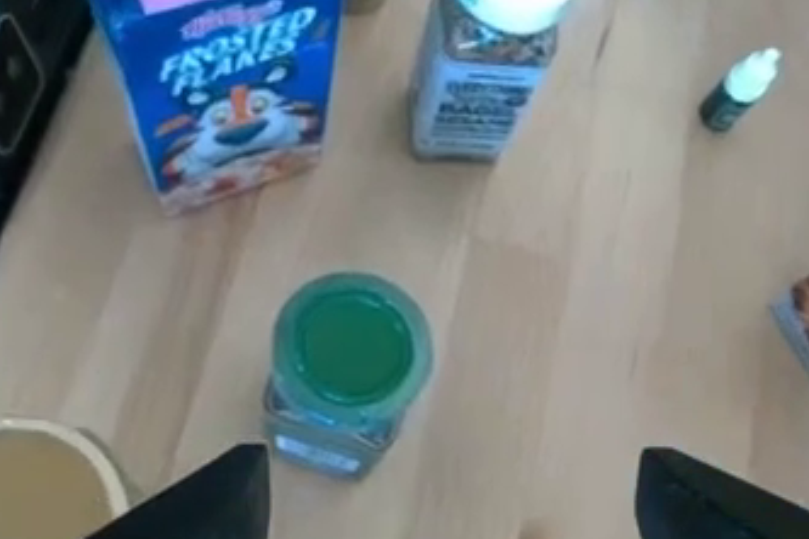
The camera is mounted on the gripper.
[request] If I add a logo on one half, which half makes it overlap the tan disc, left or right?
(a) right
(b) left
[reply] b
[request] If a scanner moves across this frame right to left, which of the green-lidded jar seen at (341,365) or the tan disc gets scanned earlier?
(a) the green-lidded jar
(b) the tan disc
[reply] a
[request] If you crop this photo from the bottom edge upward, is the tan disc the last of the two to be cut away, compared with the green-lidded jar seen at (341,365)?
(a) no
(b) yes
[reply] a
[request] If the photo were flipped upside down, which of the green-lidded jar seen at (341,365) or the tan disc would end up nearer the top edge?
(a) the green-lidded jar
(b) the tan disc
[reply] b
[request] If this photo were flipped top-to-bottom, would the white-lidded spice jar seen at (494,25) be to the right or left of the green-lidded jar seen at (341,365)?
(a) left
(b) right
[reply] b
